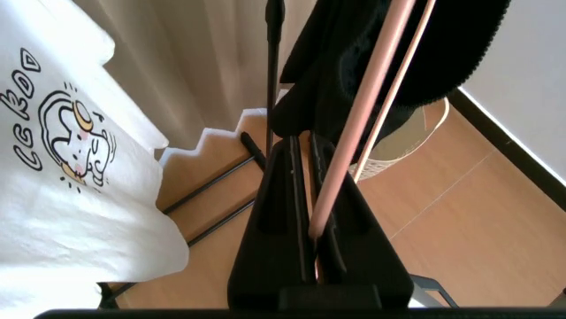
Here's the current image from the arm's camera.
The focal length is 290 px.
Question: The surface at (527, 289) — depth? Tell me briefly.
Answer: The surface at (527, 289) has a depth from the camera of 112.3 centimeters.

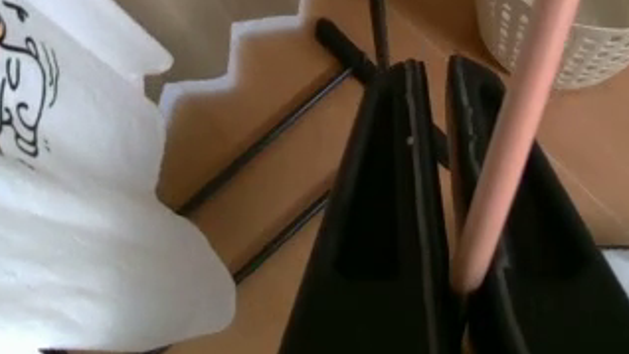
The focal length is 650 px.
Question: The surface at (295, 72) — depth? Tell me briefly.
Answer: The surface at (295, 72) has a depth from the camera of 130.8 centimeters.

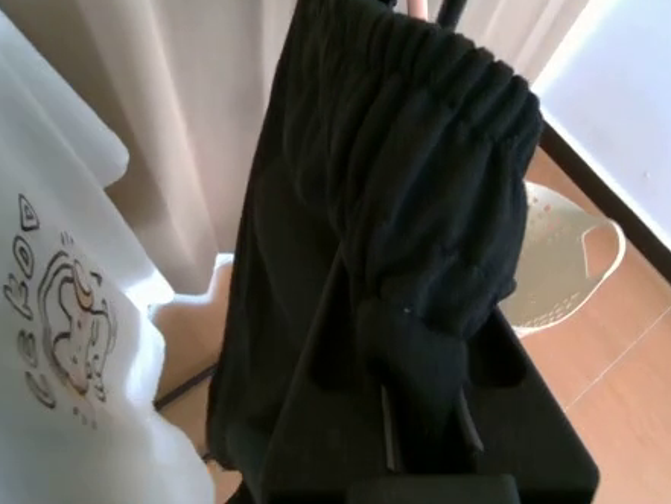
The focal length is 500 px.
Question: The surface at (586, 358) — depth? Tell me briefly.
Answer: The surface at (586, 358) has a depth from the camera of 135.5 centimeters.

